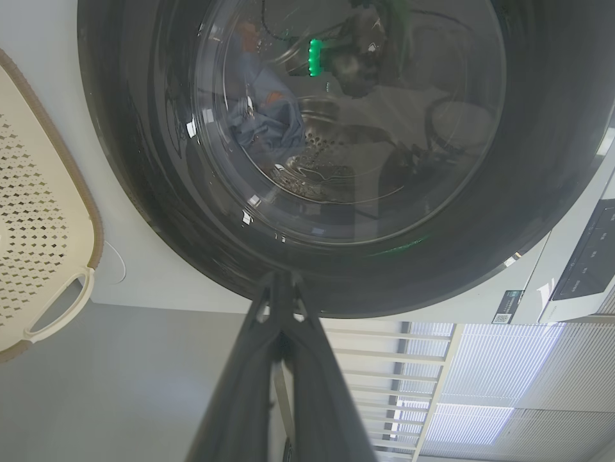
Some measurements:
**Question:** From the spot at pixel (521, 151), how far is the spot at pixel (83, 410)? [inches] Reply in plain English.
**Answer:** Straight line: 27.0in.

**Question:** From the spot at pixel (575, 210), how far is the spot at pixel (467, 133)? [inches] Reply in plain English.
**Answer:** Straight line: 5.7in.

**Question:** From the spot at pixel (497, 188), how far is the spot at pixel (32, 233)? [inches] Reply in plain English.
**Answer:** Straight line: 21.4in.

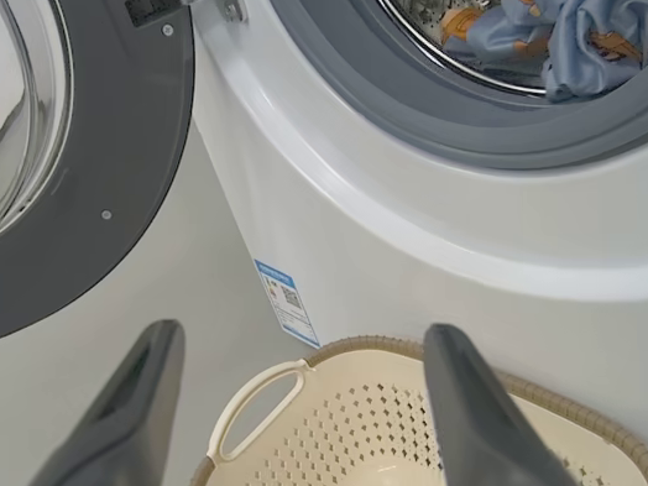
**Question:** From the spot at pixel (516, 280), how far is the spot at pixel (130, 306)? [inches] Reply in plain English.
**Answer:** Straight line: 23.0in.

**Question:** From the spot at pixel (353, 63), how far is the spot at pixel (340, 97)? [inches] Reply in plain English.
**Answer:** Straight line: 1.1in.

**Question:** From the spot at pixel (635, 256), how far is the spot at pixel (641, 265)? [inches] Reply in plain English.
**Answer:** Straight line: 0.2in.

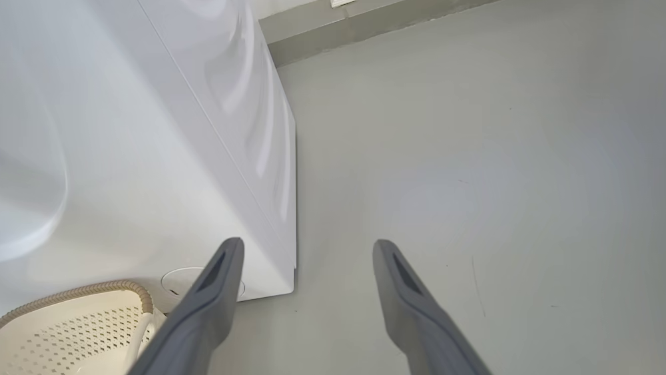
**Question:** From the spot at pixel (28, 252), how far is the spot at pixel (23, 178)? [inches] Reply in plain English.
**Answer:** Straight line: 4.2in.

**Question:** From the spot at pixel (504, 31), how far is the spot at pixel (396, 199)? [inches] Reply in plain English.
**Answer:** Straight line: 19.3in.

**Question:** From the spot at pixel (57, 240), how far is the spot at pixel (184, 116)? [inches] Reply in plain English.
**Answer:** Straight line: 8.5in.

